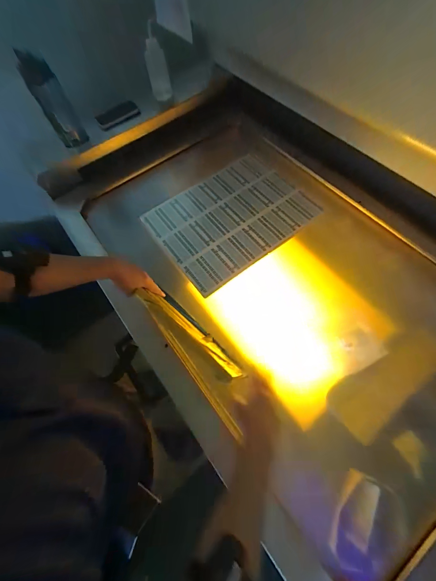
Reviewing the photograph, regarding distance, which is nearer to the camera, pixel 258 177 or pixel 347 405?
pixel 347 405

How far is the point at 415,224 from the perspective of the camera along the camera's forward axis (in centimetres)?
79.6

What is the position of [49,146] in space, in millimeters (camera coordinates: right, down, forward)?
(-602, -514, 905)

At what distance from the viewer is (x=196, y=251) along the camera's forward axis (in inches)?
32.32

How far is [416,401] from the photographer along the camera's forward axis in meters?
0.785

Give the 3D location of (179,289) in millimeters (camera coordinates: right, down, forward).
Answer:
(-148, -3, 978)

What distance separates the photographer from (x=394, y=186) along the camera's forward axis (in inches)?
31.08

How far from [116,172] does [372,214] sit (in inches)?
36.69

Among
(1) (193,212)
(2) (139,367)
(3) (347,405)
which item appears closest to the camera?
(2) (139,367)

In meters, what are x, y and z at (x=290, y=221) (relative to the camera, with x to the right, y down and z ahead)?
(0.244, -0.233, 0.855)

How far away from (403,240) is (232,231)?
0.557 meters

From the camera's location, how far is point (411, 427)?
2.502ft

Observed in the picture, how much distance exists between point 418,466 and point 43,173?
59.44 inches

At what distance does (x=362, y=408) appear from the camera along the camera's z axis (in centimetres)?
74.2

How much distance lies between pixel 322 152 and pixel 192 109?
0.568 m

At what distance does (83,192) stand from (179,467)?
96.0 cm

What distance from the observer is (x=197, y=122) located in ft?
3.480

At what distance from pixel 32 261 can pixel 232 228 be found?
22.95 inches

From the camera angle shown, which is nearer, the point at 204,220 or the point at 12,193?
the point at 204,220

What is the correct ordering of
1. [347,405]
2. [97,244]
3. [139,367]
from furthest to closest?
[97,244] > [347,405] > [139,367]

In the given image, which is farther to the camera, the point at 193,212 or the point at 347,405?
the point at 193,212

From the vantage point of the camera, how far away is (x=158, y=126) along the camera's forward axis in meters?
1.022

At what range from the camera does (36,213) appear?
38.59 inches
